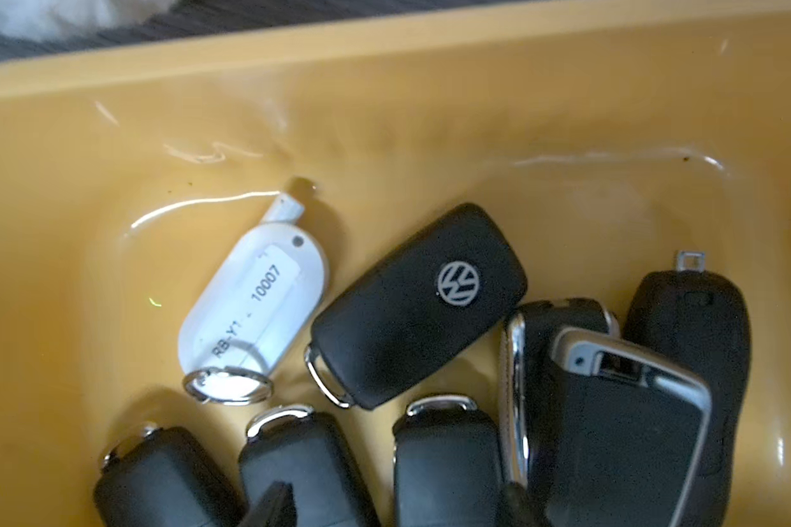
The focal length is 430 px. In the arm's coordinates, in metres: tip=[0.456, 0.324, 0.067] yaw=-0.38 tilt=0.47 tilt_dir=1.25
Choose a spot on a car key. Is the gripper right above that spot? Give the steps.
Car key: pixel (447, 509)
Going straight down, the gripper lands at: (414, 451)
Gap right in the image ≈ 0.009 m
Gap up in the image ≈ -0.016 m
Image right, in the arm's axes = (cos(yaw), sin(yaw)) = (cos(-0.38), sin(-0.38)) = (0.929, -0.371)
Image up, in the arm's axes = (-sin(yaw), cos(yaw)) = (0.371, 0.929)
Move = gap right × image right + gap up × image up = 0.009 × (0.929, -0.371) + (-0.016) × (0.371, 0.929) = (0.002, -0.018) m
Target = tip + move = (0.456, 0.324) + (0.002, -0.018) = (0.458, 0.306) m
Length of the move = √(0.002² + (-0.018)²) = 0.018 m
Lined up (within 0.02 m)? 0.018 < 0.02, so yes
